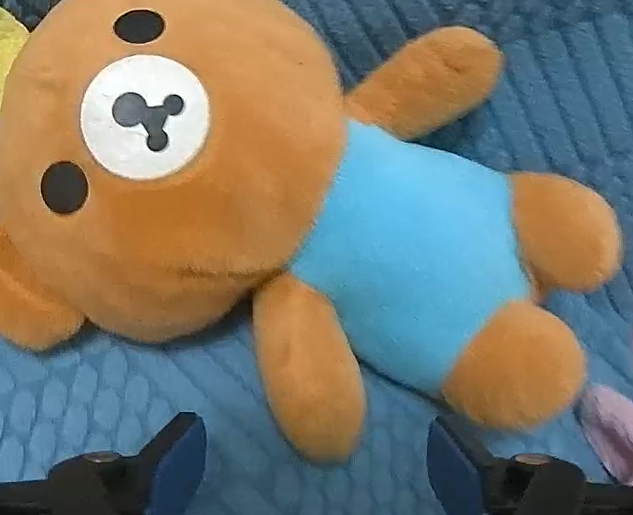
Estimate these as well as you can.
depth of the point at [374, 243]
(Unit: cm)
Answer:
20.0 cm
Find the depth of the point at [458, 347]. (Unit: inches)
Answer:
8.3 in
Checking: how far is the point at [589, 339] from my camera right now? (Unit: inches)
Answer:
10.9 in
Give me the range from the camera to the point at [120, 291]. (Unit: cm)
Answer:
18.4 cm
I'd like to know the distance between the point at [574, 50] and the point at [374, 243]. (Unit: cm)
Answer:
10.3 cm
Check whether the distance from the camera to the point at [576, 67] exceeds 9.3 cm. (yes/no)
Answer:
Yes
